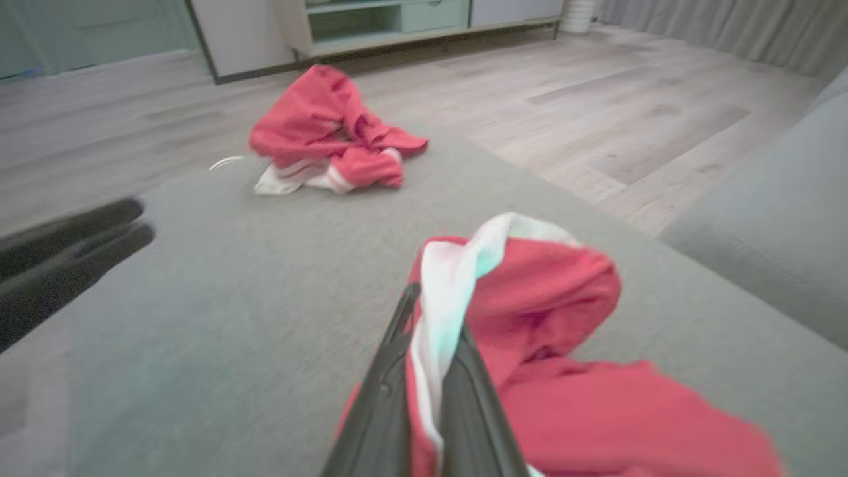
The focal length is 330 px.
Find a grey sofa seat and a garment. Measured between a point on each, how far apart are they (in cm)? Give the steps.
Grey sofa seat: at (764, 230), depth: about 37.1 cm
Garment: at (331, 146), depth: about 34.7 cm
Gap in the image plane: about 50.9 cm
Depth gap = 37.1 - 34.7 = 2.4 cm
Total distance = sqrt(gap in the image plane^2 + depth gap^2) = sqrt(50.9^2 + 2.4^2) = 51.0 cm
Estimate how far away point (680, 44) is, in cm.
254.7
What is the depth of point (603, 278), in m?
0.146
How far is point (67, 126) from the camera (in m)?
1.437
